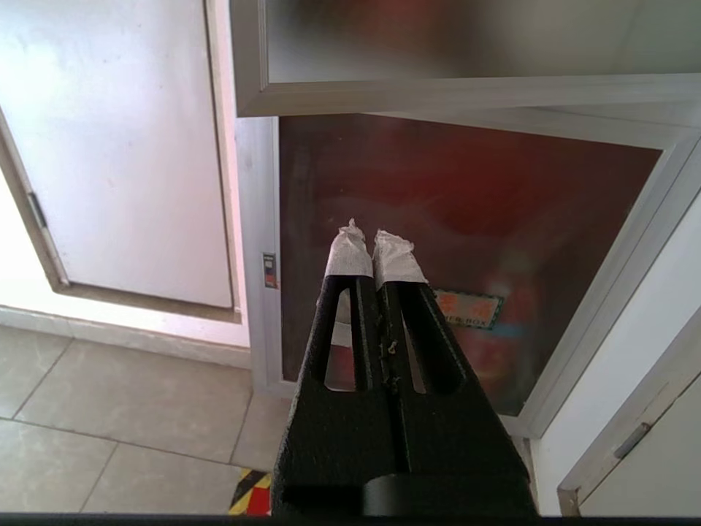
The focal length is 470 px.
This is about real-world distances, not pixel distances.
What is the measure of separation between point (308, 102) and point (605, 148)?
0.440 metres

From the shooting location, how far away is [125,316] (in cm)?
133.1

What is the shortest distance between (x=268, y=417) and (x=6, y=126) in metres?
0.946

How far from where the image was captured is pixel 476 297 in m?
0.858

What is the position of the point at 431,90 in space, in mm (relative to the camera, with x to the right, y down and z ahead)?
(85, -183, 503)

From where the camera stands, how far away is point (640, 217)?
69.8cm

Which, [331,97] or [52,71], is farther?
[52,71]

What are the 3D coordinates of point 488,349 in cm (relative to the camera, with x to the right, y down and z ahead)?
(26.9, 16.9, 93.4)

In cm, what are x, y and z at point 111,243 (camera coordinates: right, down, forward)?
(-62.9, -5.1, 120.6)

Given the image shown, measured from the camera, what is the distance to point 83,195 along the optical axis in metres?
1.125

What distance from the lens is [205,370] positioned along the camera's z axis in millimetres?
1354

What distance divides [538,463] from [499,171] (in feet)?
2.278

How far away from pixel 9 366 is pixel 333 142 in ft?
4.020

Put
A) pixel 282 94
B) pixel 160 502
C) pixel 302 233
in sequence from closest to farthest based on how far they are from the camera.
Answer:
pixel 282 94, pixel 302 233, pixel 160 502

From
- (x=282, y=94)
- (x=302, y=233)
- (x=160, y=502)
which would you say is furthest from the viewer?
(x=160, y=502)

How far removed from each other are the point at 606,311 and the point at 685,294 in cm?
17.2

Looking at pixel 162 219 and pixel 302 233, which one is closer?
pixel 302 233

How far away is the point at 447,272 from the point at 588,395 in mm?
344

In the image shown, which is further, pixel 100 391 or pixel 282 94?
pixel 100 391

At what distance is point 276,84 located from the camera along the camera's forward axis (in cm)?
45.4

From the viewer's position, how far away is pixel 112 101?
964mm

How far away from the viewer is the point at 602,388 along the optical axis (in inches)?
31.91

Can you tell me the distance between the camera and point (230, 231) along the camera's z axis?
1133mm
